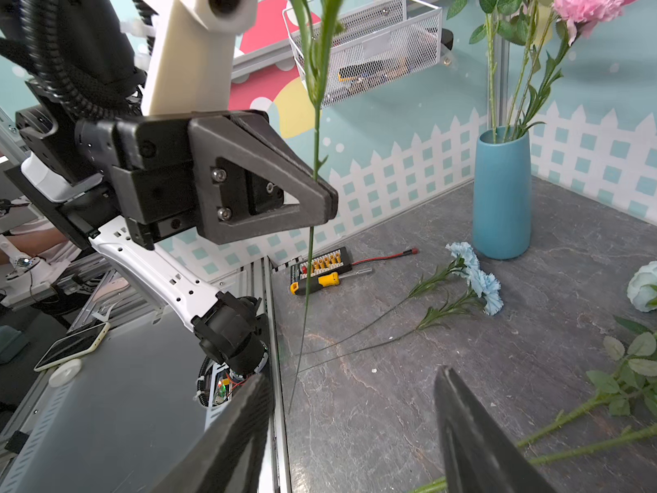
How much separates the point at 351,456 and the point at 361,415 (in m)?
0.047

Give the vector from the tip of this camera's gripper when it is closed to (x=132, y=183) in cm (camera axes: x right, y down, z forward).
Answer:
(-10.1, -7.6, 4.3)

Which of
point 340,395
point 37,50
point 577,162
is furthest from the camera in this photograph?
point 577,162

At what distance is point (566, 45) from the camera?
0.321m

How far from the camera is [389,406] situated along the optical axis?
395 millimetres

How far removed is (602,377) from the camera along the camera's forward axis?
0.295m

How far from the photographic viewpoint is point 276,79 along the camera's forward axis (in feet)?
1.891

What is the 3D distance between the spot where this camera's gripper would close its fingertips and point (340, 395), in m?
0.374

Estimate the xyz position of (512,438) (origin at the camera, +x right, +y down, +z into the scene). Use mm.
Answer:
(222, 214, 322)

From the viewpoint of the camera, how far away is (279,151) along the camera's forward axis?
5.81 inches

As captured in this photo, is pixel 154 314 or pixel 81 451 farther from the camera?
pixel 154 314

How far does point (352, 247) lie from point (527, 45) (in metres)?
0.480

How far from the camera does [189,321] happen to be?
0.420 m

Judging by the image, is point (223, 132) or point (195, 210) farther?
point (195, 210)

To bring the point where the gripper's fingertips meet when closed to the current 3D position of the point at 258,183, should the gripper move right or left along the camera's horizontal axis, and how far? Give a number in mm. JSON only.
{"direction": "left", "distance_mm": 49}

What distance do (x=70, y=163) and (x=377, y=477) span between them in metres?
0.432

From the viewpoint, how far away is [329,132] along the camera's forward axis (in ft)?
2.166

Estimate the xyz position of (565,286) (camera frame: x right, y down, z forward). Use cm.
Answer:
(39.1, 6.1, 43.0)

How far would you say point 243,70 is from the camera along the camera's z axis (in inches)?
21.26

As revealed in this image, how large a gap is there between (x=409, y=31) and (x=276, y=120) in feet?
1.014

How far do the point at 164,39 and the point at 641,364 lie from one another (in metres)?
0.501

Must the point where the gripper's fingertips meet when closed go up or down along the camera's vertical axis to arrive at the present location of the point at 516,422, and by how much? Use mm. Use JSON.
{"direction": "down", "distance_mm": 155}

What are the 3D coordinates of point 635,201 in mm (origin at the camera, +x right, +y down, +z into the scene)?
(605, -83, 497)

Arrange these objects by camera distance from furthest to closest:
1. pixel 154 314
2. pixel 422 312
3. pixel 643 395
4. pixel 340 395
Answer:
1. pixel 154 314
2. pixel 422 312
3. pixel 340 395
4. pixel 643 395

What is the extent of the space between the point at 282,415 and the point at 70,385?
53.5 cm

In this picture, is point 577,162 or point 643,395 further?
point 577,162

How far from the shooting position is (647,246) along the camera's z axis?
1.402 ft
